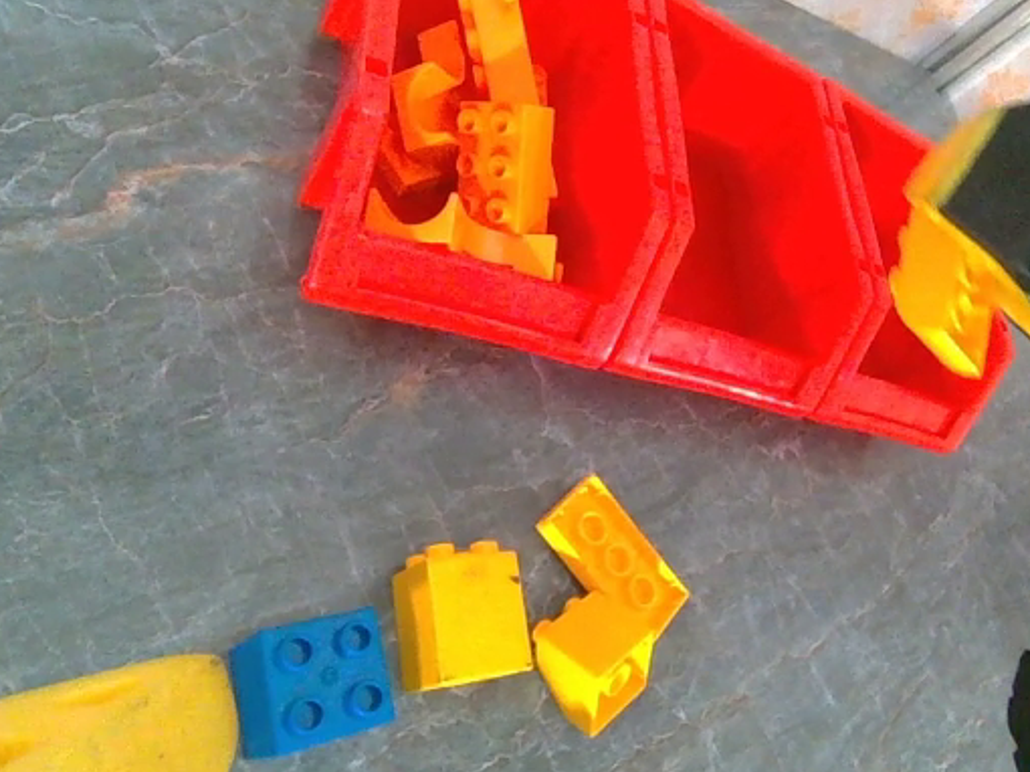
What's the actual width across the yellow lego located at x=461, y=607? It's about 42 millimetres across.
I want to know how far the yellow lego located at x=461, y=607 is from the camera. Close to 247 millimetres.
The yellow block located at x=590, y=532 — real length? Maybe 63 millimetres.
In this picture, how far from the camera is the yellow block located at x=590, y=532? That's 311 millimetres.
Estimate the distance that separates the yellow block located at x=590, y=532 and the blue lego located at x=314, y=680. approx 126 millimetres
